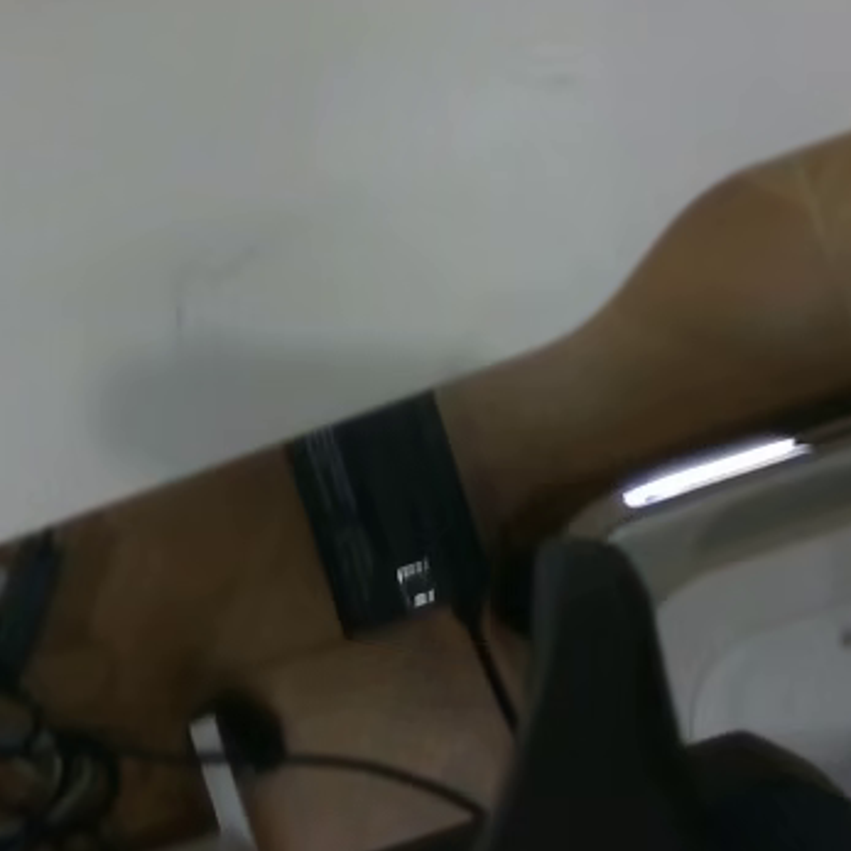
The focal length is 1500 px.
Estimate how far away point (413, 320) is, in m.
0.37
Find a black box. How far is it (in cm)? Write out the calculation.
Pixel: (388, 508)
Edges: (316, 549), (468, 500)
Size in the image = √((468 − 316)² + (549 − 500)²) = 160 px
Real size ≈ 15.5 cm
Depth = focal length × real size / size in the image = 1500 × 15.5 / 160 = 145.3 cm
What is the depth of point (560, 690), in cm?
10.3
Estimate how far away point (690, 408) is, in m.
1.43
